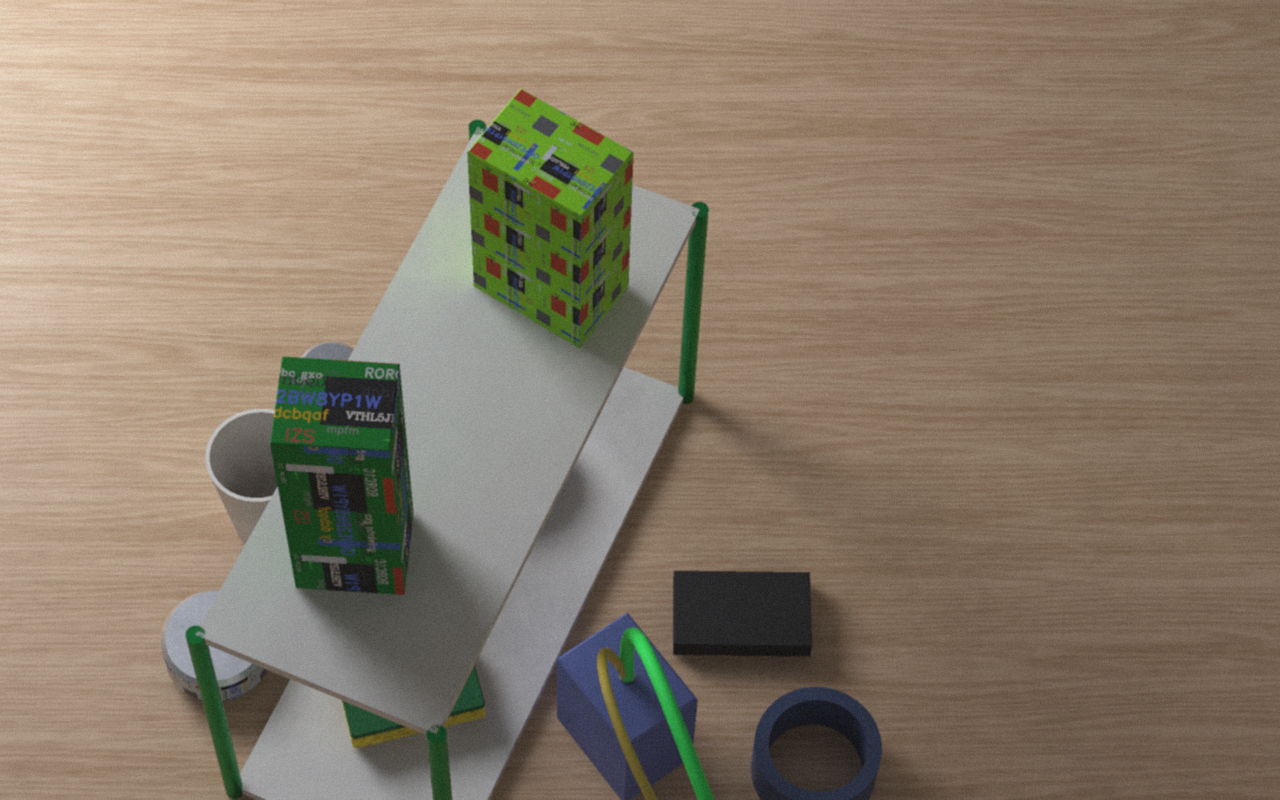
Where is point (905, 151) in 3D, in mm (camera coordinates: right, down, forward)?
(233, -218, 2610)

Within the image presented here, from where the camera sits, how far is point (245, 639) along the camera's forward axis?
2.05m

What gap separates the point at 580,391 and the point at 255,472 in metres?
0.37

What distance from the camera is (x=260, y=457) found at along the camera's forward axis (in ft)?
7.83

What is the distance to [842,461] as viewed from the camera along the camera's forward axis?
2.46 metres

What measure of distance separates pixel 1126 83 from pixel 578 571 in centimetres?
69.1

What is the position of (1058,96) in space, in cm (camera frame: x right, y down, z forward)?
(37.1, -26.9, 264.3)

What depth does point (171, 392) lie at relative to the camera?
8.118 feet

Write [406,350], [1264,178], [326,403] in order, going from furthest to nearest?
[1264,178], [406,350], [326,403]

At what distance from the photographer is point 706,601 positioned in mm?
2369

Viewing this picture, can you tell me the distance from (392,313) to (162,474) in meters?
0.35

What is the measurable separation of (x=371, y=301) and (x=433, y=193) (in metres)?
0.12

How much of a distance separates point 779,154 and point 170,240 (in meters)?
0.53

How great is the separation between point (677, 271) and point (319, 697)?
1.616 feet

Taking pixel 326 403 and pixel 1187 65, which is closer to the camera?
pixel 326 403

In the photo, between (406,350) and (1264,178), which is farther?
(1264,178)

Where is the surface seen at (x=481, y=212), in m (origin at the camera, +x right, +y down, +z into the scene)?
(-0.112, -0.132, 2.099)

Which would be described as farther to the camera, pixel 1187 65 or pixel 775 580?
pixel 1187 65

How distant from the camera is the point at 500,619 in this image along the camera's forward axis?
7.770 ft

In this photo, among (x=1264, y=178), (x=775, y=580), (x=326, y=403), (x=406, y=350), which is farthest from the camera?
(x=1264, y=178)

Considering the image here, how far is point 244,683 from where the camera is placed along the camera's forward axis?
2.32m

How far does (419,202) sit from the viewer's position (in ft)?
8.44

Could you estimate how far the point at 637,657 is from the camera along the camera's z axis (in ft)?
7.35
